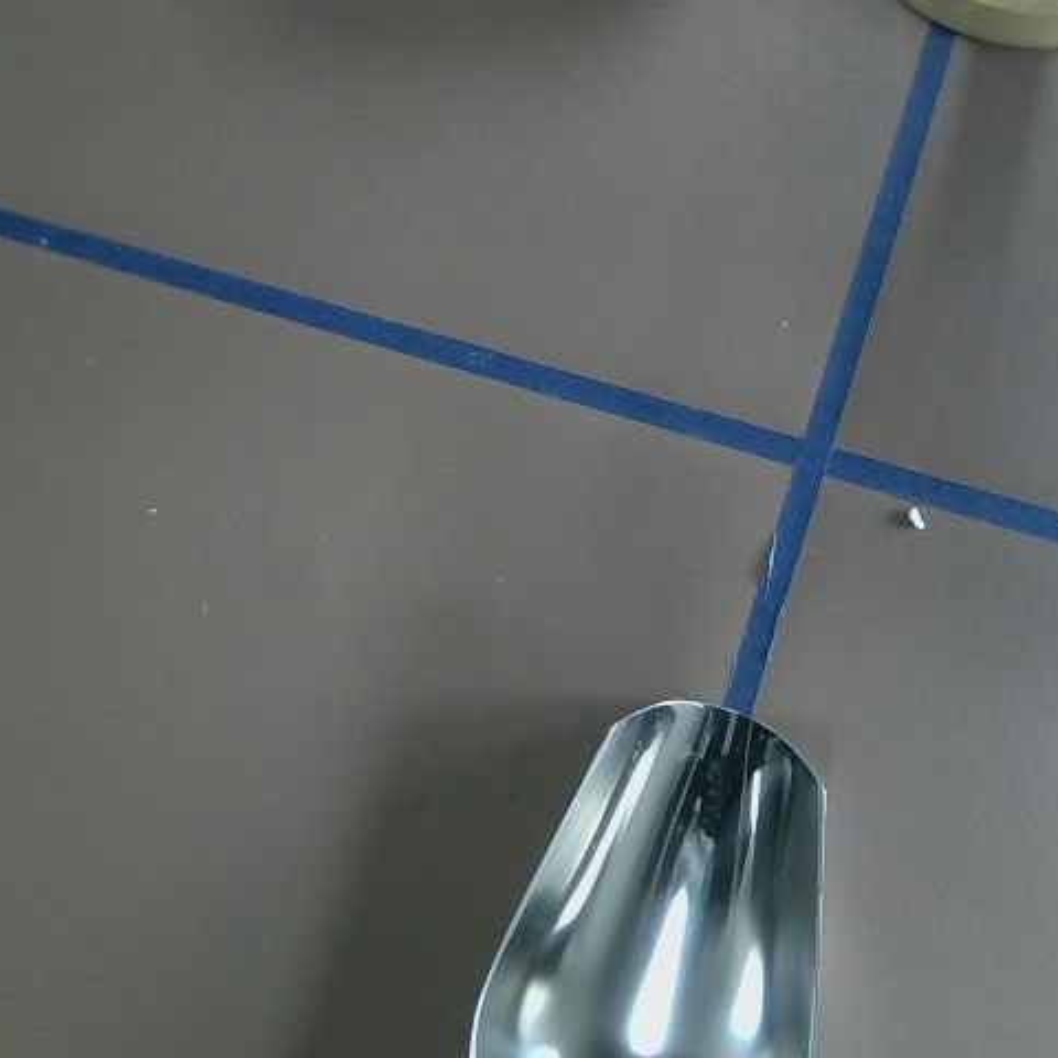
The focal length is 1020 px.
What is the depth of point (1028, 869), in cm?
32.8
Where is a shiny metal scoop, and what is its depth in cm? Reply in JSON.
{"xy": [666, 924], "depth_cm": 31.1}
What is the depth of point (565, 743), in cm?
34.1
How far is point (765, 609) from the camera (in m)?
0.34
